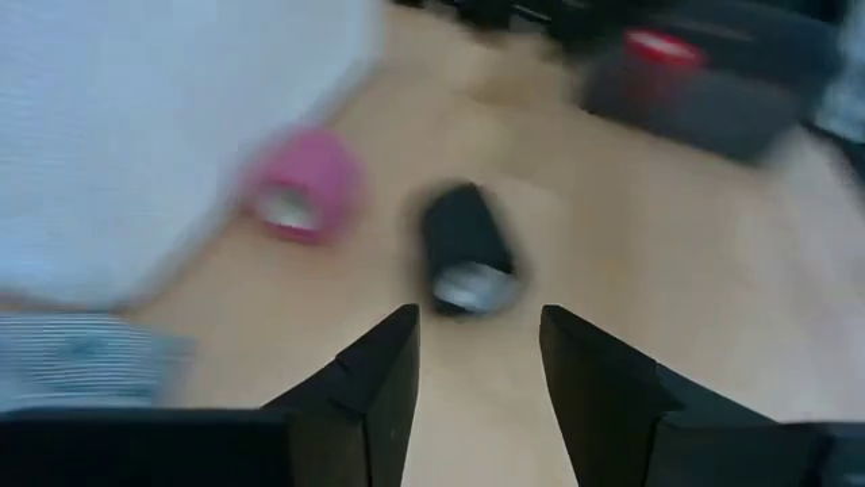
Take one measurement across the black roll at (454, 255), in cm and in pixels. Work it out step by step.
Actual size ~ 4.1 cm
Opposite edges: (424, 264), (504, 241)
Size in the image = sqrt((504 - 424)**2 + (264 - 241)**2) = 83 px
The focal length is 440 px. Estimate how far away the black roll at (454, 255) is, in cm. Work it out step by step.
Distance from the camera = focal length * actual size / size in the image = 440 * 4.1 / 83 = 21.7 cm
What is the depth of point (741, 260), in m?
0.293
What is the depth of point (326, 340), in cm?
23.0
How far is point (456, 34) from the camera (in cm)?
52.9
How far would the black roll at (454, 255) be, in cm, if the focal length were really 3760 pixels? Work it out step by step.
Distance from the camera = focal length * actual size / size in the image = 3760 * 4.1 / 83 = 185.7 cm
